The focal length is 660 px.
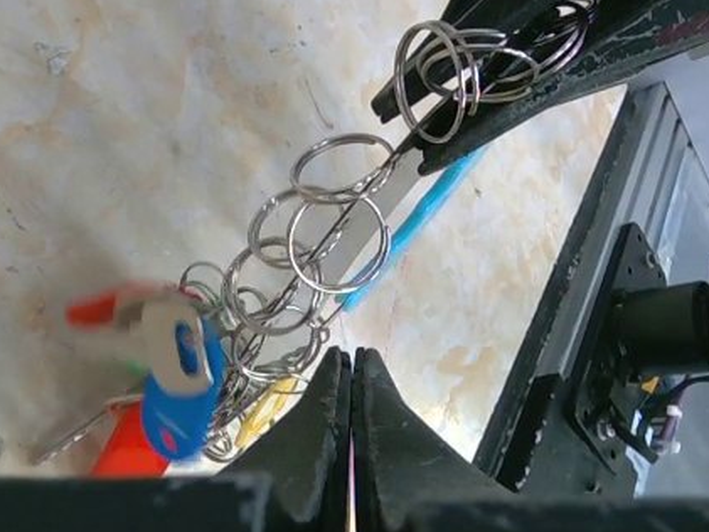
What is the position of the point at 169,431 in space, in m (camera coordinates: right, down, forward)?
(-0.052, 0.046, 0.182)

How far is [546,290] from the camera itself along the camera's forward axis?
465mm

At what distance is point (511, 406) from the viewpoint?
409mm

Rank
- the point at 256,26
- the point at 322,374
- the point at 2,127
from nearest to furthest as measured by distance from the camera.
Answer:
1. the point at 322,374
2. the point at 2,127
3. the point at 256,26

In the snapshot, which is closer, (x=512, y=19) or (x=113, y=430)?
(x=512, y=19)

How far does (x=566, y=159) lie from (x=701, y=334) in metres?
0.15

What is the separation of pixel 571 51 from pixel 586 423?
1.104 feet

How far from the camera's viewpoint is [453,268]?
36.4 centimetres

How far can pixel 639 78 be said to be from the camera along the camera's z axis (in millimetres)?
664

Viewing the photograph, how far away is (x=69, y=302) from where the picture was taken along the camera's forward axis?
213mm

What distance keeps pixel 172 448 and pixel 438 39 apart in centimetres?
13.1

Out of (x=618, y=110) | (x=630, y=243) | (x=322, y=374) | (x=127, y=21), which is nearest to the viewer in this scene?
(x=322, y=374)

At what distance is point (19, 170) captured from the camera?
0.687 feet

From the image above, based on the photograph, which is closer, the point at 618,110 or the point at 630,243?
the point at 630,243

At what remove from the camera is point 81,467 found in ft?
0.68

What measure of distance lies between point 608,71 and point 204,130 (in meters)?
0.17

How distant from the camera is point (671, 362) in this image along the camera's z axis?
435 mm

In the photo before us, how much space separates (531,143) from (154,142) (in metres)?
0.29

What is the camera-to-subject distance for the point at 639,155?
1.926 ft

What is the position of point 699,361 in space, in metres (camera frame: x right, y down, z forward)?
(0.222, 0.061, 0.420)

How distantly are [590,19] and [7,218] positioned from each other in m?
0.17

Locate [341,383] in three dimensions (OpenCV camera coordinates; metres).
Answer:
(-0.002, 0.021, 0.120)
